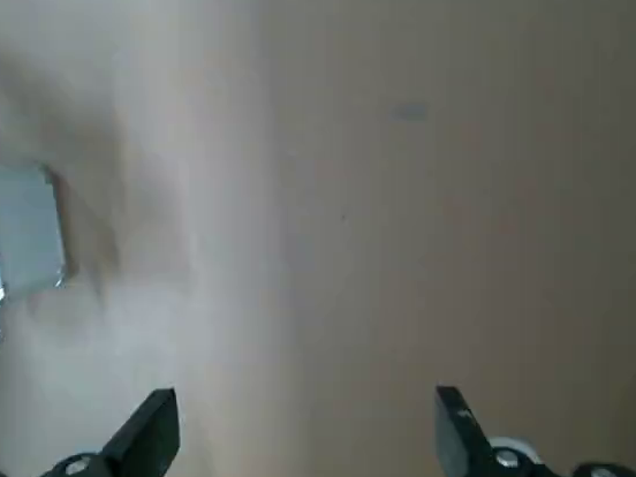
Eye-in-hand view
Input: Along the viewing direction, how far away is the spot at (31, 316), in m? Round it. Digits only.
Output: 0.66
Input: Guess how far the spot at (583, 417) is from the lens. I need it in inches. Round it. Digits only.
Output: 23
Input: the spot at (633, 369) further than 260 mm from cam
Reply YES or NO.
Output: YES
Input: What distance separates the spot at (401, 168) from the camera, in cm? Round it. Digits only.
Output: 56
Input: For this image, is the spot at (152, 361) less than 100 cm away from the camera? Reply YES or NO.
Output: YES
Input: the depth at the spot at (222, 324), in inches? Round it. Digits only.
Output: 24
